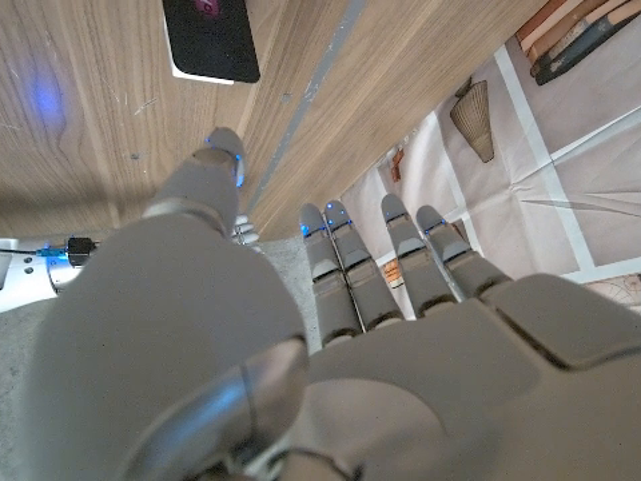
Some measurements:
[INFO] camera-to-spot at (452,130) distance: 0.527 m.
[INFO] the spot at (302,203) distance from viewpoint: 0.805 m.
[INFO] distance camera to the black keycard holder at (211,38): 0.244 m.
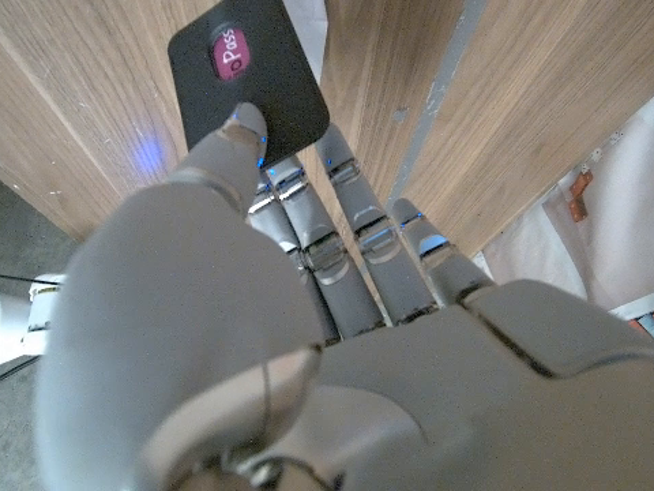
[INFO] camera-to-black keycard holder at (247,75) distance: 0.132 m.
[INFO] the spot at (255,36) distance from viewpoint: 0.136 m.
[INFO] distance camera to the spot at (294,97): 0.123 m.
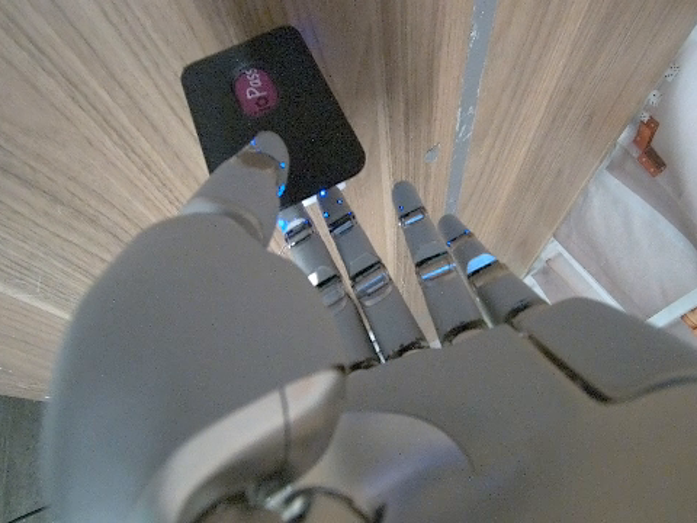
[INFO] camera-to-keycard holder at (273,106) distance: 0.154 m.
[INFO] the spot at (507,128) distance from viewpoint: 0.306 m.
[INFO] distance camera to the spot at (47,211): 0.199 m.
